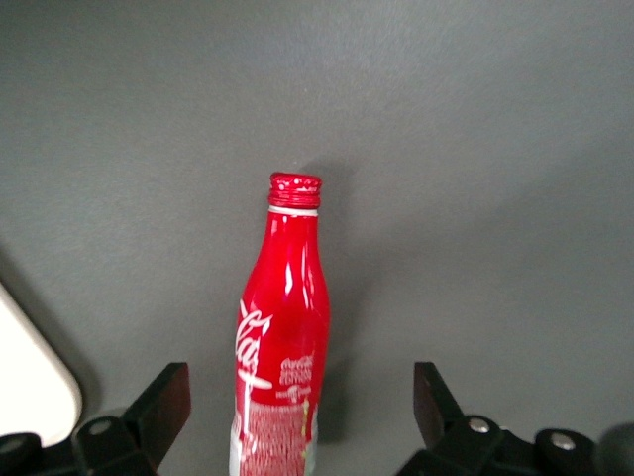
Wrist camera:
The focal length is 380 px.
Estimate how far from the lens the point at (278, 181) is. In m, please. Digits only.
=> 0.190
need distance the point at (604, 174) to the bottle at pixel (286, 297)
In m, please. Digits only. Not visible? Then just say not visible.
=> 0.205
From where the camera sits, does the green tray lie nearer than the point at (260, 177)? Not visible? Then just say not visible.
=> not visible
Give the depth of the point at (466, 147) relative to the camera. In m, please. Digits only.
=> 0.226
